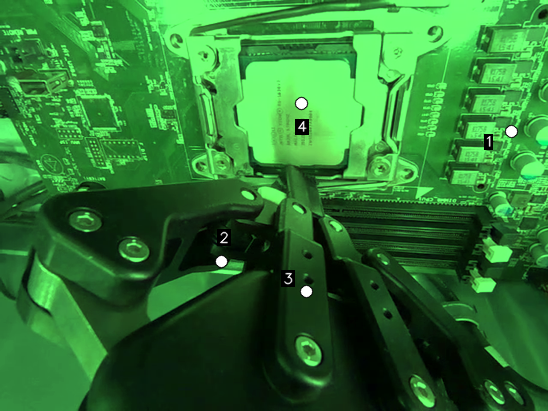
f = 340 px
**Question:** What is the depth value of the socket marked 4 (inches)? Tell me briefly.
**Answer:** Depth: 5.2 inches.

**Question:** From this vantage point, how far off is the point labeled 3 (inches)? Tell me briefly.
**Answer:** 3.0 inches, roughly.

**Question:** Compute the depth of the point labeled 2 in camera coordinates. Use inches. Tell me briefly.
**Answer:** About 4.3 inches from the camera.

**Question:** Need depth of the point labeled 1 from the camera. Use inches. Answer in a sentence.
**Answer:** I'd estimate 5.2 inches.

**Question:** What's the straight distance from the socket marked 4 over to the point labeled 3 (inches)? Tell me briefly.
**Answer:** 3.1 inches

